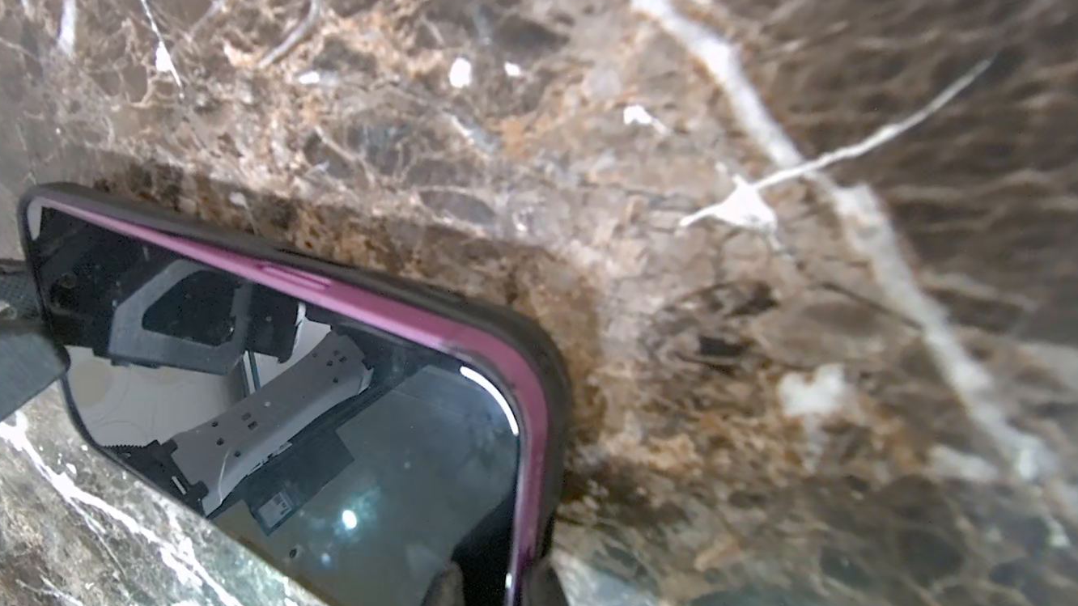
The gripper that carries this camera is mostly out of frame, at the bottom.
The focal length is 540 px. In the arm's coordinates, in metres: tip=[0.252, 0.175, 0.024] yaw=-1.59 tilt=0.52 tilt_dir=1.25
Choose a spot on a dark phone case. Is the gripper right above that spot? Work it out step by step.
Dark phone case: pixel (528, 336)
Spot straight below the gripper: (487, 597)
Offset right in the picture ≈ 0.002 m
Offset up in the picture ≈ 0.043 m
Picture right, in the arm's axes = (cos(yaw), sin(yaw)) = (cos(-1.59), sin(-1.59)) = (-0.019, -1.000)
Picture up, in the arm's axes = (-sin(yaw), cos(yaw)) = (1.000, -0.019)
Move = offset right × picture right + offset up × picture up = 0.002 × (-0.019, -1.000) + 0.043 × (1.000, -0.019) = (0.043, -0.003) m
New position = tip + move = (0.252, 0.175) + (0.043, -0.003) = (0.295, 0.172) m
Distance to move = √(0.043² + (-0.003)²) = 0.043 m
Lined up (within 0.02 m)? 0.043 ≥ 0.02, so no
